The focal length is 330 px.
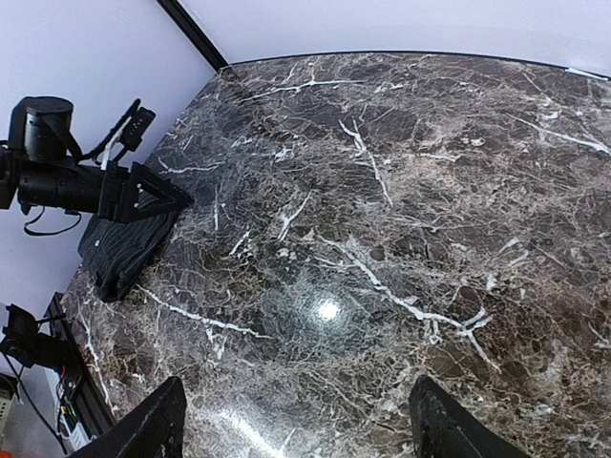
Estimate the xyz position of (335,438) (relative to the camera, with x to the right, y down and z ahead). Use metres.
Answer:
(0.034, 0.183, 0.246)

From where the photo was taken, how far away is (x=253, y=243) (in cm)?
40.1

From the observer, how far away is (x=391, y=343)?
10.53 inches

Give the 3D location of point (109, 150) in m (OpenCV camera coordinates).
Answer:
(-0.219, -0.093, 0.332)

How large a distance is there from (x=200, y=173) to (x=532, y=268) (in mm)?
498

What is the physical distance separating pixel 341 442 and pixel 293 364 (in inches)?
3.52

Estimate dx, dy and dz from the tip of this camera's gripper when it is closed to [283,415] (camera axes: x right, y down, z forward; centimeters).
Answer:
(-1.4, 12.5, 18.4)

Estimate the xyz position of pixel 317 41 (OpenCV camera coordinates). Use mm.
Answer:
(40, -369, 569)

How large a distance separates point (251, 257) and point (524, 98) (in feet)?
1.295

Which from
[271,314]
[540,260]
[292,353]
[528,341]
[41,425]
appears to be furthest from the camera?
[41,425]

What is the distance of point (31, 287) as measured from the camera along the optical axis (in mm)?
582

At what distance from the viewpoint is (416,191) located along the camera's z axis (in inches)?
12.98

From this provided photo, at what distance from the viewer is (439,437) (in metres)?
0.071

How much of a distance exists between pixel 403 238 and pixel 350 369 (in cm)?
13.6

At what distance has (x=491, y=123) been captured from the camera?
1.057ft

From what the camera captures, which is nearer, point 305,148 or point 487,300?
point 487,300

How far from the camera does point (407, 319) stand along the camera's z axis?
0.272 m

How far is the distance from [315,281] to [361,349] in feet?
0.289

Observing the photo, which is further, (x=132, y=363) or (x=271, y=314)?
(x=132, y=363)

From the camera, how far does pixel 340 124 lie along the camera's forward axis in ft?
1.428

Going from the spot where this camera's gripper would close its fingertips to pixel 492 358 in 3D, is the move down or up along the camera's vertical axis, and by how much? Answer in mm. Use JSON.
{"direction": "down", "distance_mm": 53}

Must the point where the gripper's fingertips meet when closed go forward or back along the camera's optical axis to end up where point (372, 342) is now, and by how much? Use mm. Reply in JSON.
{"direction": "forward", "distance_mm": 183}

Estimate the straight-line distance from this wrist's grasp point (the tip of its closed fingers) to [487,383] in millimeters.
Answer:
205

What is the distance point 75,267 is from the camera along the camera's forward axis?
0.663 m

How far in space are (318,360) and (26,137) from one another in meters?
0.378

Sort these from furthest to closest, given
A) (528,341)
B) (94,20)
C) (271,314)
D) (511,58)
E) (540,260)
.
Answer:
1. (94,20)
2. (511,58)
3. (271,314)
4. (540,260)
5. (528,341)

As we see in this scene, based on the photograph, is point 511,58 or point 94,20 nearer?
point 511,58
